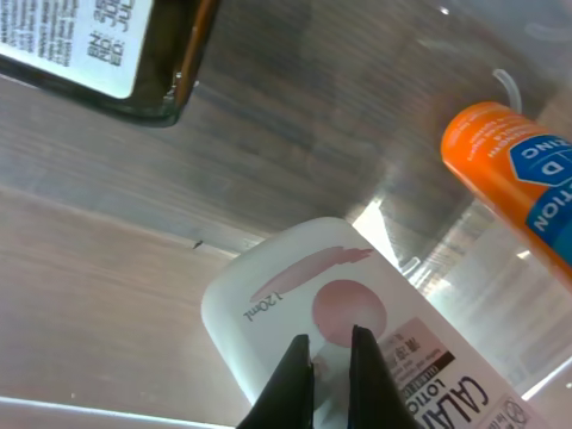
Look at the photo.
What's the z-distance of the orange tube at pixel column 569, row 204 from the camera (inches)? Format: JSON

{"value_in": 3.2}

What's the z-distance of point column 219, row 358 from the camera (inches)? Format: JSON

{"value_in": 7.6}

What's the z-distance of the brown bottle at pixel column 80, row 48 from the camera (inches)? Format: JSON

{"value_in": 3.2}

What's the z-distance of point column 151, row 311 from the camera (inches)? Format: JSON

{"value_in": 6.8}

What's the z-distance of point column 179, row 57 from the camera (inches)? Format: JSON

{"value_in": 3.5}

